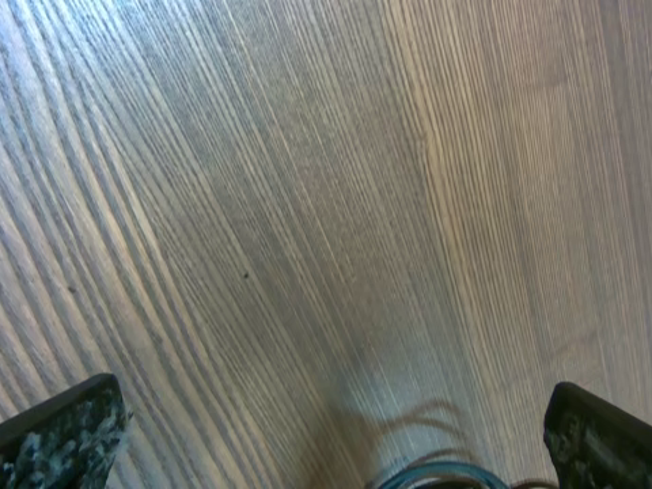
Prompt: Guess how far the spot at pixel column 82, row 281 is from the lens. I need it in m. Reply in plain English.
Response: Its depth is about 0.168 metres.

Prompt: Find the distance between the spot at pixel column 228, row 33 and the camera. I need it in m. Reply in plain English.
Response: It's 0.168 metres away.

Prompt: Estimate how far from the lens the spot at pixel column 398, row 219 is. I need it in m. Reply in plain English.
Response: It's about 0.212 metres away.

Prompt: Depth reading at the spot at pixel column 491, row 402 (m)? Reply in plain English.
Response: Depth: 0.264 metres.

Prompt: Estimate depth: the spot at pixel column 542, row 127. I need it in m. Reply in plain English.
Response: It's about 0.234 metres away.

